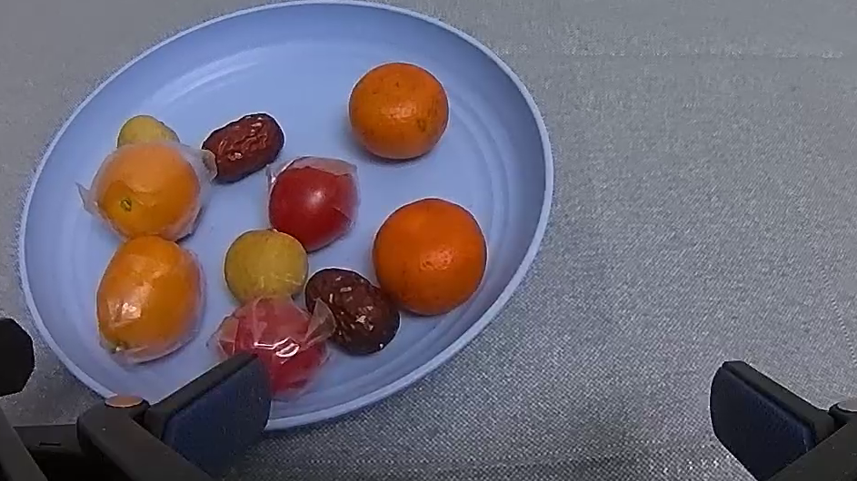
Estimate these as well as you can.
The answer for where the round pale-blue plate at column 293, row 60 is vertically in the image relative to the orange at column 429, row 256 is up.
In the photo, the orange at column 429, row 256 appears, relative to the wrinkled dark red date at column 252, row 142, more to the right.
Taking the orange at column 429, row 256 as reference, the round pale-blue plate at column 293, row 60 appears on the left side in the photo.
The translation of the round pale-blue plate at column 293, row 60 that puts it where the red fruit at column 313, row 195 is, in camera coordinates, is 30 mm right, 62 mm down and 71 mm back.
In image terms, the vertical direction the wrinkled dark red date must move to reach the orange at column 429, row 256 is down.
